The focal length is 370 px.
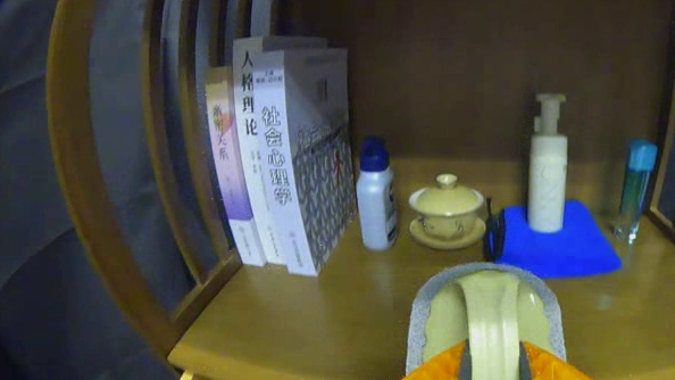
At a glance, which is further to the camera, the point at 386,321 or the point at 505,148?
the point at 505,148

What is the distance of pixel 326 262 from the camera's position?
407mm

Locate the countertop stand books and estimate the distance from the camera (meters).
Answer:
(282, 151), 0.332 meters

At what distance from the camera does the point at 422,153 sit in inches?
18.81

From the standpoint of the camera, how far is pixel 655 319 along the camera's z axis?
0.215 m

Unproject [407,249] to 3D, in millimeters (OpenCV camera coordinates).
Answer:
(76, 77, 409)

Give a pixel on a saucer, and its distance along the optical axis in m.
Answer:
(448, 245), 0.385 m

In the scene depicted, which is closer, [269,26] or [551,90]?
[551,90]

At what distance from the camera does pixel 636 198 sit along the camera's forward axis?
0.321 m

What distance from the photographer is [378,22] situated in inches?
16.70

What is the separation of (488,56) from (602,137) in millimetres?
199

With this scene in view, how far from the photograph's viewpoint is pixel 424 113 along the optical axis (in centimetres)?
45.5

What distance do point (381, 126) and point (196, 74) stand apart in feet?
0.841

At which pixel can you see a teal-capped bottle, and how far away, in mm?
[635,188], 317 mm

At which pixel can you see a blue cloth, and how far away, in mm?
(569, 248), 321 mm

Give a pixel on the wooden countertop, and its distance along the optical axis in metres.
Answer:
[302,333], 0.305 metres

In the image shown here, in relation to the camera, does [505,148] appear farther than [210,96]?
Yes

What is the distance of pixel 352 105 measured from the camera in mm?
480

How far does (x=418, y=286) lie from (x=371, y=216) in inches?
3.87

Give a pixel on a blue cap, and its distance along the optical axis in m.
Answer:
[374,154], 0.378 m

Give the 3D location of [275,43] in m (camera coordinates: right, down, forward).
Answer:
(-0.071, -0.152, 0.328)

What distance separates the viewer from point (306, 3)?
0.442 metres

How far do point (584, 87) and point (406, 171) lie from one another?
0.883ft
